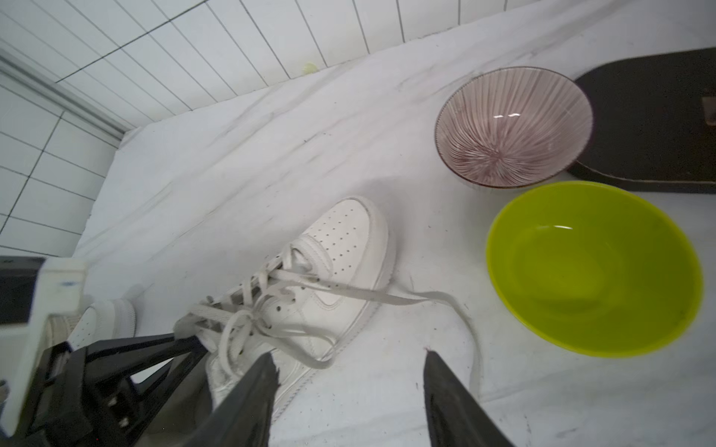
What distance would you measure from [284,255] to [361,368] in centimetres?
13.0

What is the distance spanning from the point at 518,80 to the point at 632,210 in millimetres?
135

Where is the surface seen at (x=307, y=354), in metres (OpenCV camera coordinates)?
(-0.035, 0.106, 0.218)

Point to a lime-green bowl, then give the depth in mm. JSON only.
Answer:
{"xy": [592, 270], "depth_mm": 200}

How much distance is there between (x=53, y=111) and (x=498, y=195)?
2.910 ft

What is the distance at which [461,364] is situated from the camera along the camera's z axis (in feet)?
0.722

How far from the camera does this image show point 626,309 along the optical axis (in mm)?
175

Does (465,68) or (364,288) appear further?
(465,68)

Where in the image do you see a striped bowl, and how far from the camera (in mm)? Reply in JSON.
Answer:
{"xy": [511, 124], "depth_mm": 251}

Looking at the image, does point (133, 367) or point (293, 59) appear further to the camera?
point (293, 59)

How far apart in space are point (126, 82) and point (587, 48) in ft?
2.516

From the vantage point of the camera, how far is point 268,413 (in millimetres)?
85

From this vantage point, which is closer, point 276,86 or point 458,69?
point 458,69

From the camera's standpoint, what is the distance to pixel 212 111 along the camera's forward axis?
0.518 m

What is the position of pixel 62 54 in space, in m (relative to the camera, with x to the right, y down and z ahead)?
(-0.542, -0.298, 0.473)

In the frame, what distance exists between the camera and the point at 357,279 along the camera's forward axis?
0.226 m

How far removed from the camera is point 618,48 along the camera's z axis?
261 mm

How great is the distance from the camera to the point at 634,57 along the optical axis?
0.232m

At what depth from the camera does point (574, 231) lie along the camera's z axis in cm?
21.0
